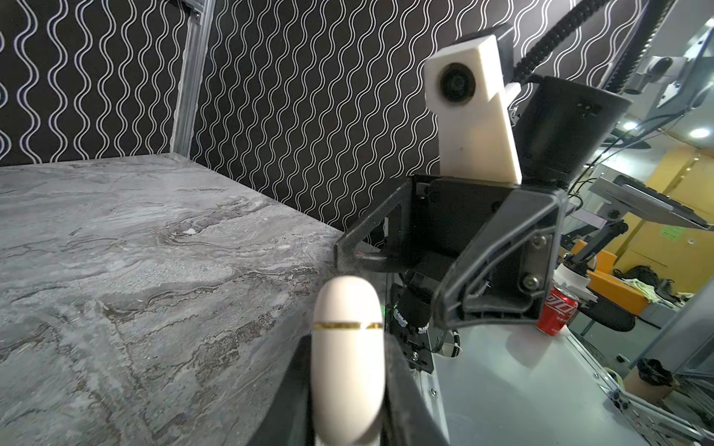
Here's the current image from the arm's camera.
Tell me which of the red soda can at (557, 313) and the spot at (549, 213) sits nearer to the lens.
It's the spot at (549, 213).
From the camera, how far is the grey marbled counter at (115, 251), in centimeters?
36.4 centimeters or so.
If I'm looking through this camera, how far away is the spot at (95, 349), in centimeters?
25.3 centimeters from the camera.
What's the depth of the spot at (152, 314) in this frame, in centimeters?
30.6 centimeters or so.
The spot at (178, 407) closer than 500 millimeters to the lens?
yes
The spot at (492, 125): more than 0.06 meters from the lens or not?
yes
